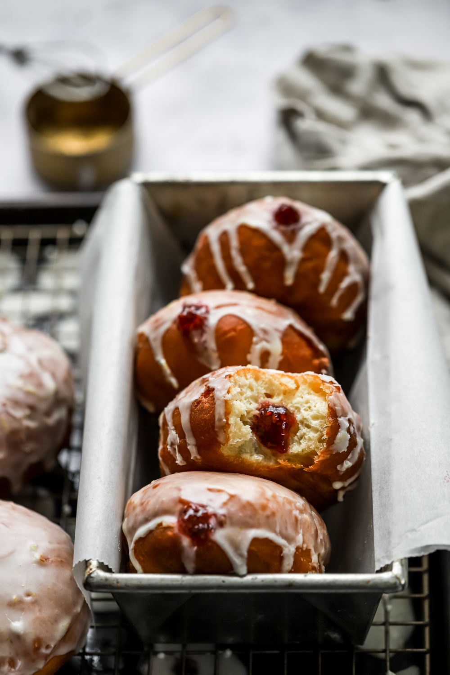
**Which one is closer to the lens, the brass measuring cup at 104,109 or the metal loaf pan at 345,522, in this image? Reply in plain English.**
Of the brass measuring cup at 104,109 and the metal loaf pan at 345,522, the one in front from the camera's view is the metal loaf pan.

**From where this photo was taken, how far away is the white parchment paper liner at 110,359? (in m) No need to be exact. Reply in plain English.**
The distance between the lens and the white parchment paper liner at 110,359 is 0.44 m.

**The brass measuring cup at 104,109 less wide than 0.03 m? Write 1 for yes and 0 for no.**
0

